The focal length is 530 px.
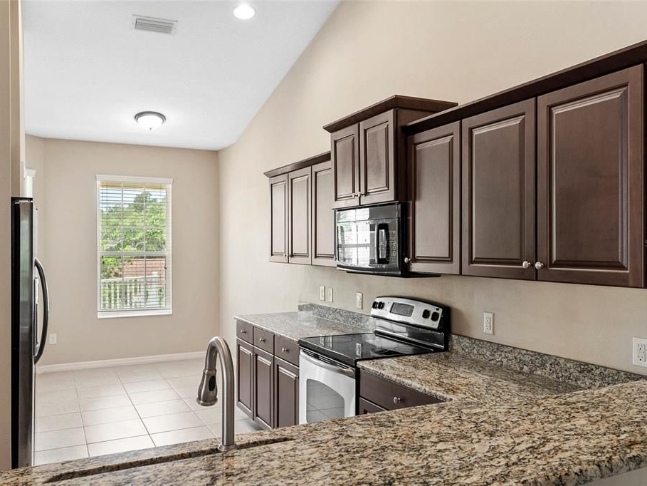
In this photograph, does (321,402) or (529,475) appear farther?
(321,402)

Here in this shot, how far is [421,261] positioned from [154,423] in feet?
9.91

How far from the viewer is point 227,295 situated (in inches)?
269

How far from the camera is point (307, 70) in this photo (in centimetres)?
476

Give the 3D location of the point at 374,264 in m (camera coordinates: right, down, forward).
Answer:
(0.30, 0.13, 3.07)

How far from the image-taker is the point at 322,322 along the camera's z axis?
14.0ft

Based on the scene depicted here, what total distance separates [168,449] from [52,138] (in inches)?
240

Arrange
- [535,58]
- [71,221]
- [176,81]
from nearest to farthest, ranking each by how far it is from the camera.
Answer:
[535,58]
[176,81]
[71,221]

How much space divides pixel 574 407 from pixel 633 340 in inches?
35.1

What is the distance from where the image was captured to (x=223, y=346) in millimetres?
1210

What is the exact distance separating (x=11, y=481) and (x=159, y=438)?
3487 millimetres

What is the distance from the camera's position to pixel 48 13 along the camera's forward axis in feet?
12.8

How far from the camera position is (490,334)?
2782 millimetres

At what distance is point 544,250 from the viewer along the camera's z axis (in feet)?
6.64

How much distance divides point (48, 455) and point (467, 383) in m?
3.21

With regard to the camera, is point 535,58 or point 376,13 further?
point 376,13

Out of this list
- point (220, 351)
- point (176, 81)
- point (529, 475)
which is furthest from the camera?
point (176, 81)

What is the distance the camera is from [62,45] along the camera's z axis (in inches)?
169

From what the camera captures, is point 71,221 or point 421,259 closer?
point 421,259

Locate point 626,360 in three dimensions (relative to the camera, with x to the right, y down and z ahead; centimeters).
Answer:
(120, 47, 211)

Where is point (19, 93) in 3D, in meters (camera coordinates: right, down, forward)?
(-1.87, -0.92, 3.24)

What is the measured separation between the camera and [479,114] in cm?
237

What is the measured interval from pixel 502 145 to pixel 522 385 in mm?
1036
